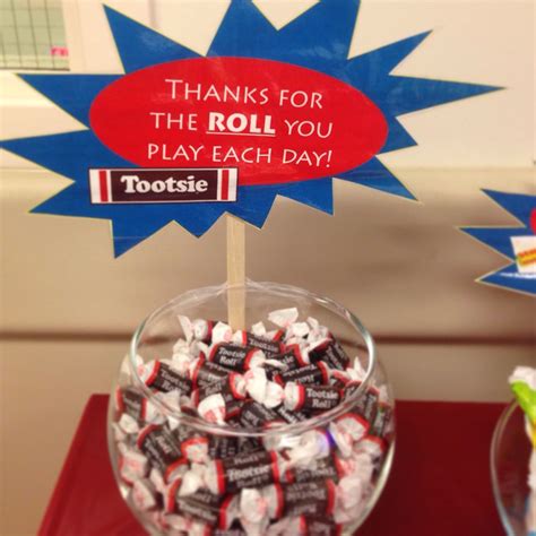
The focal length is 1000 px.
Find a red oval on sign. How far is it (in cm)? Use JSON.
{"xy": [240, 119], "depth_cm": 55.7}
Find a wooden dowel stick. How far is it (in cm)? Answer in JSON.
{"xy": [235, 273], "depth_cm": 60.1}
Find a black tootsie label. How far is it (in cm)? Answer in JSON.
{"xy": [249, 470], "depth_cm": 50.7}
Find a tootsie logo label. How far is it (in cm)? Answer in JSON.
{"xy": [163, 186], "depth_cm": 56.5}
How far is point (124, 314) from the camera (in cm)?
74.7
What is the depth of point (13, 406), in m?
0.800
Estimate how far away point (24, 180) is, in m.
0.686
